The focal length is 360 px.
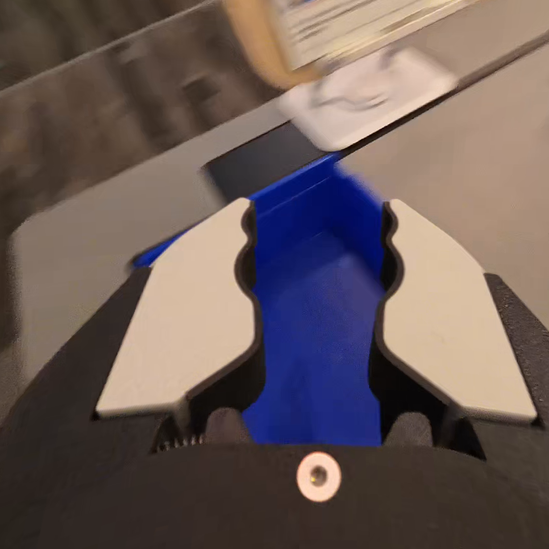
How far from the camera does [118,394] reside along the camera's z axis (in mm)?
71

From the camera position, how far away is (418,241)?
99 mm

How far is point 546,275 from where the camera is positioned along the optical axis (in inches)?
13.08

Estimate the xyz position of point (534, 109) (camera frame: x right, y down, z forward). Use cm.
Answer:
(35.7, -22.5, 41.9)

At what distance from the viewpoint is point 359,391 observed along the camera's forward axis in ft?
1.107

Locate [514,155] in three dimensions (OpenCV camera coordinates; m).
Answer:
(0.305, -0.149, 0.398)

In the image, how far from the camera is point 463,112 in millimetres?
447

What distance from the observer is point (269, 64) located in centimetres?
34.7

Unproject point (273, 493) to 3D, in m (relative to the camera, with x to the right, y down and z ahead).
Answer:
(0.001, 0.028, 0.053)

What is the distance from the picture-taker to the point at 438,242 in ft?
0.320

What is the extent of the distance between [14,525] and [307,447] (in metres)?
0.039

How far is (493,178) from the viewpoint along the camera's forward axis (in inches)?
15.47

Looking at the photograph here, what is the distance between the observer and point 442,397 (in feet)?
0.209
